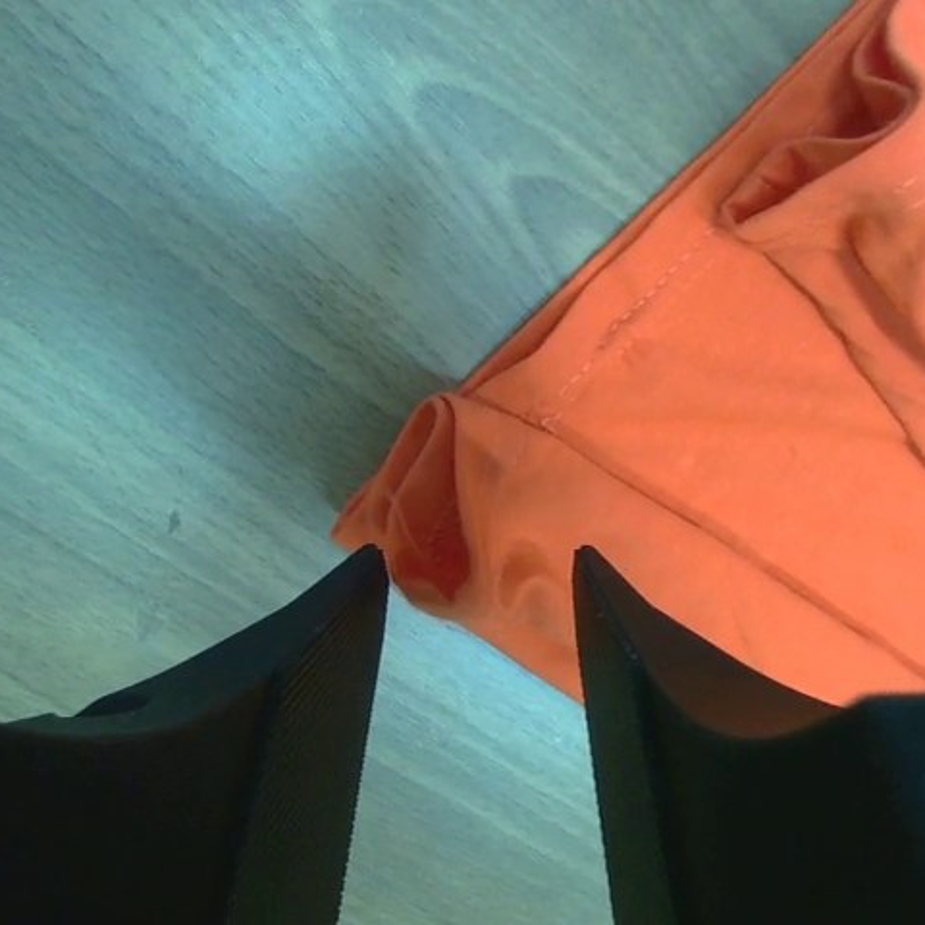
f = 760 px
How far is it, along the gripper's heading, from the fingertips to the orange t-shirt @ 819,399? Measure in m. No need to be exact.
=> The orange t-shirt @ 819,399 is 0.05 m ahead.
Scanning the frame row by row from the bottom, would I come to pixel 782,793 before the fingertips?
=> Yes.
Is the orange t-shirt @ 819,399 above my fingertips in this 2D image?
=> Yes.
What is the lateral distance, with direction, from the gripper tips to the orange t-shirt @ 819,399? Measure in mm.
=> Approximately 86 mm to the right.
